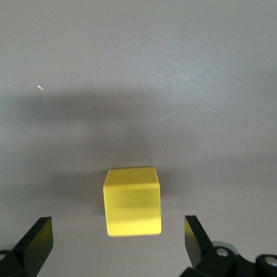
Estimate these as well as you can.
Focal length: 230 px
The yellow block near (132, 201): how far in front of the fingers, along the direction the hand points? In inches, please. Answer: 1.4 inches.
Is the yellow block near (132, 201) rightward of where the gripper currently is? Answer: Yes.
